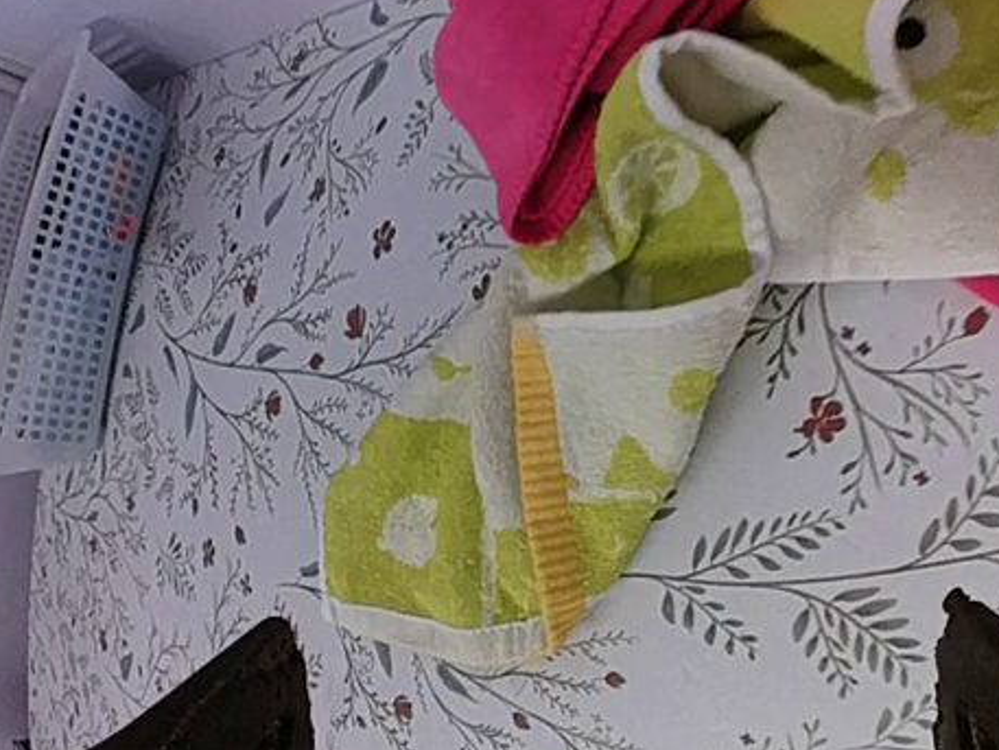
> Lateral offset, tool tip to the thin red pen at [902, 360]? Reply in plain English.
There isn't a thin red pen in this view.
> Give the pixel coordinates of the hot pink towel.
[632, 5]
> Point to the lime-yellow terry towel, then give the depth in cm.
[569, 420], 22.1 cm
